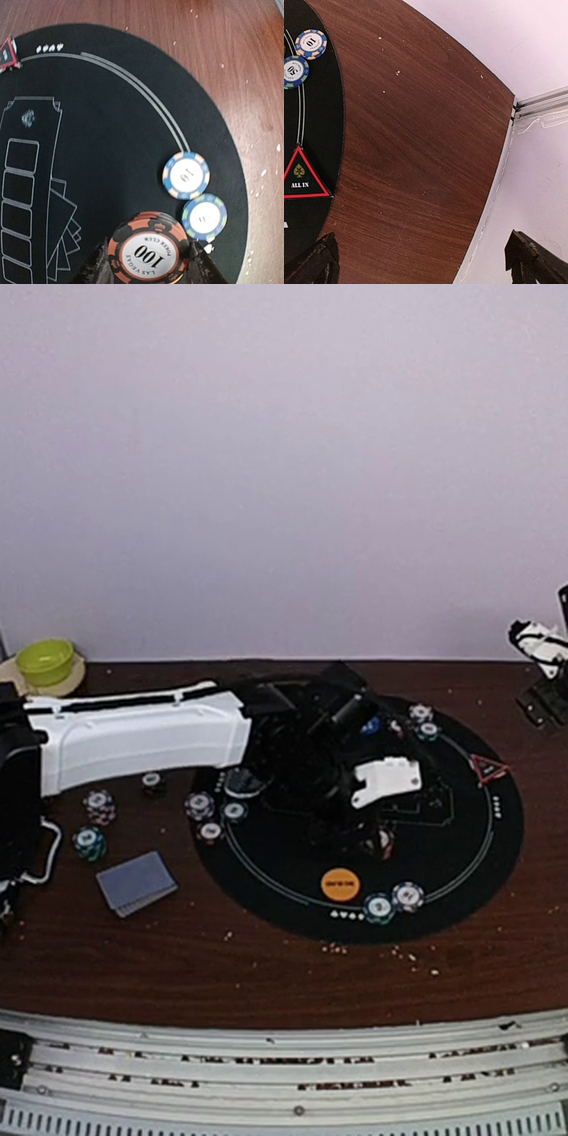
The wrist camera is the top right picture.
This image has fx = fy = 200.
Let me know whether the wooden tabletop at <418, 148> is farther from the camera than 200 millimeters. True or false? true
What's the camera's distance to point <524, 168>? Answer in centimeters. I'd say 35.3 centimeters.
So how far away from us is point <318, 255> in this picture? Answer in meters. Maybe 0.069 meters.
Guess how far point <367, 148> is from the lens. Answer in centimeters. Point <367, 148> sits about 22.6 centimeters away.
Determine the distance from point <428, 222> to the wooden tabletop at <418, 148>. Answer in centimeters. About 9.9 centimeters.
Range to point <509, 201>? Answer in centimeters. Maybe 33.9 centimeters.
